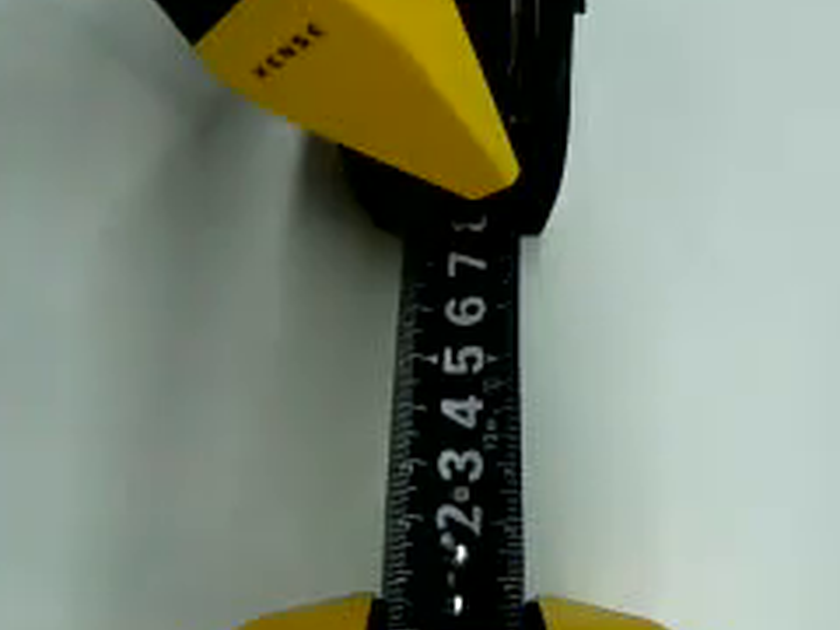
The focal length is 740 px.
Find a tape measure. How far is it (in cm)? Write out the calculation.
Location: (460, 446)
Endpoints: (393, 430), (519, 430)
Size in the image = 519 - 393 = 126 px
Actual size ≈ 2.1 cm
Distance = focal length · actual size / size in the image = 740 · 2.1 / 126 = 12.3 cm
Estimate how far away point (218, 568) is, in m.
0.132
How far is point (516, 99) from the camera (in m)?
0.124
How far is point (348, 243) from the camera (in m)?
0.160
